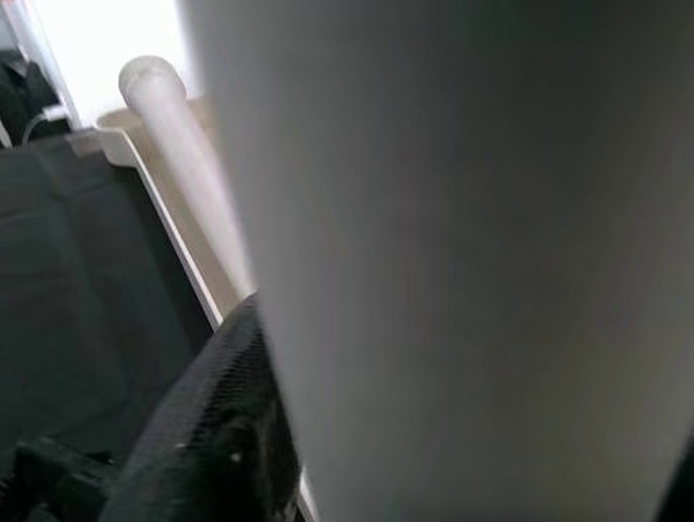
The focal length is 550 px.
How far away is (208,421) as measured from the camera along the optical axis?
0.066 meters

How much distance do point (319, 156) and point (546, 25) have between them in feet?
0.076

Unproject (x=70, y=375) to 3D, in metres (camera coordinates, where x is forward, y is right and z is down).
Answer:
(0.315, -0.152, 0.062)

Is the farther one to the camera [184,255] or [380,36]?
[184,255]

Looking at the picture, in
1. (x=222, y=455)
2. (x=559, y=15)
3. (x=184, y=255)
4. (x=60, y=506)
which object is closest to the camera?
(x=559, y=15)

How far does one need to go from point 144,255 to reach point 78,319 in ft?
0.208

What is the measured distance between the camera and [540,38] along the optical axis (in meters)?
0.042

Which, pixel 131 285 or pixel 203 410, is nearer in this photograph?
pixel 203 410

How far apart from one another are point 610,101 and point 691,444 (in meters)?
0.044

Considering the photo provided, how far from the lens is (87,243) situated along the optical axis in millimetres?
410

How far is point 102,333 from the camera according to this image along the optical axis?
338 millimetres

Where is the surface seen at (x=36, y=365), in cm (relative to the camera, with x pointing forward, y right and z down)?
(32.4, -17.4, 5.8)

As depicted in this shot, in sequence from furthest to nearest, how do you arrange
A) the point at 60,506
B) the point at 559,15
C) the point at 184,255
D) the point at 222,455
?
the point at 184,255
the point at 60,506
the point at 222,455
the point at 559,15

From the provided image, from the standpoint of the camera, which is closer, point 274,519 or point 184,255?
point 274,519

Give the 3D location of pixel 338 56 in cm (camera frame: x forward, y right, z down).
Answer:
(4.8, -0.1, -1.8)

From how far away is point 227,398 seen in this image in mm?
68

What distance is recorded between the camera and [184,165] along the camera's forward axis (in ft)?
1.261

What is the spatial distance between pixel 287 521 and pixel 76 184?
477 mm

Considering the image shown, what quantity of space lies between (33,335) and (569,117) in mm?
366

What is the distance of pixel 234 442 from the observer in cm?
6.5

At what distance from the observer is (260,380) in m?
0.070

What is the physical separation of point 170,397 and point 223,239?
26.5cm

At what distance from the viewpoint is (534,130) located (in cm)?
4.6
